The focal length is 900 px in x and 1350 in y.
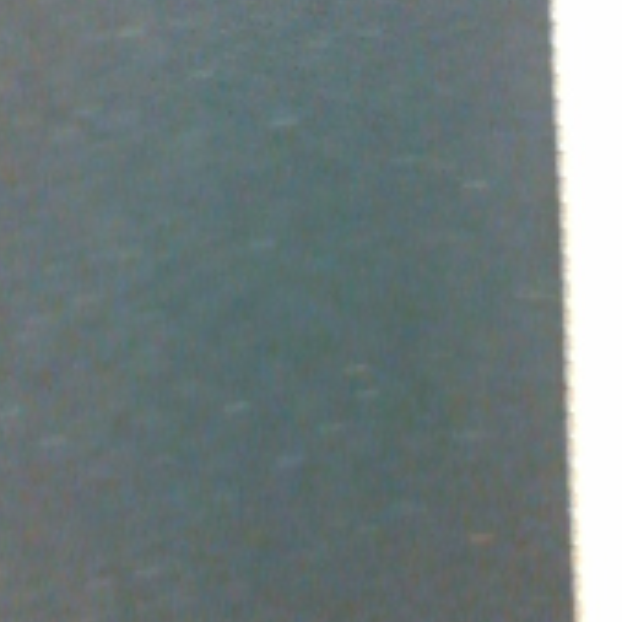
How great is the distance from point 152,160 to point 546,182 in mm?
58

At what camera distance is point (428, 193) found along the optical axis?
0.438 ft

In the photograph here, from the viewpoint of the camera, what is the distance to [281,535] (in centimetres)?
13.1

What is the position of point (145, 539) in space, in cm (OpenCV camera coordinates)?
(-2.4, 2.2, 13.1)

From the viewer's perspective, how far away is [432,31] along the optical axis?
0.134m

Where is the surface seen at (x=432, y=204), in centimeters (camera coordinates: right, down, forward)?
(1.8, -1.1, 13.3)

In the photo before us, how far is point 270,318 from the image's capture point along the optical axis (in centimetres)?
13.2

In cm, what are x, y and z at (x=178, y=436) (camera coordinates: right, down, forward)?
(-1.9, 1.2, 13.1)

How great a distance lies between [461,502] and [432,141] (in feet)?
0.117

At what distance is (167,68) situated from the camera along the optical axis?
13.1 centimetres

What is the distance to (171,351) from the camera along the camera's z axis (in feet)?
0.430

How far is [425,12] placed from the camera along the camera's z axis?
134mm

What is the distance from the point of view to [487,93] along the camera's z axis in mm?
134

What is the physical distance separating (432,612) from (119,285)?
5.5 cm

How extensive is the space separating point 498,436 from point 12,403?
7.0 cm

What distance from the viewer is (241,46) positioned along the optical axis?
0.132 metres

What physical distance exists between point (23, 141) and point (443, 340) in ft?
0.209
